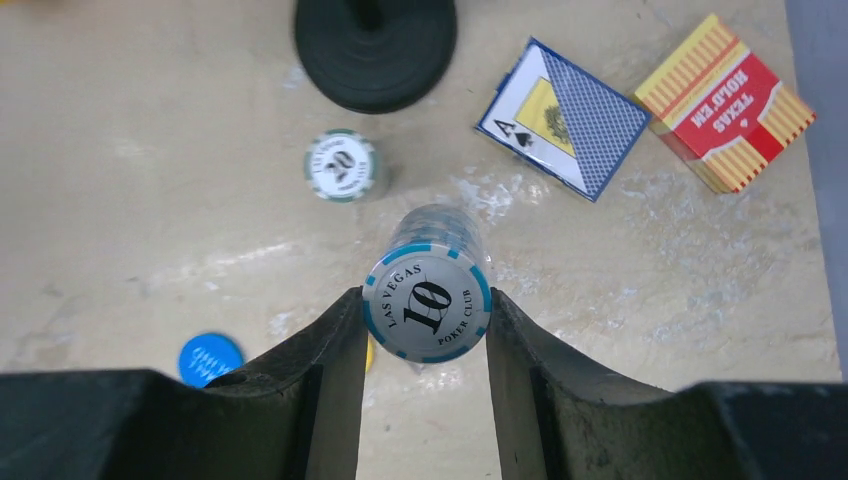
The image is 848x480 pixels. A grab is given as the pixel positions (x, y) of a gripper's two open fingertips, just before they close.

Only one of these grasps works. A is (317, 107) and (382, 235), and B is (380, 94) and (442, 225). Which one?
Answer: A

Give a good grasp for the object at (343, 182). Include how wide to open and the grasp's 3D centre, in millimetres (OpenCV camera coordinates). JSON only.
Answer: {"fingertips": [[339, 218], [366, 120]], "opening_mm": 61, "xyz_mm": [-48, -46, 265]}

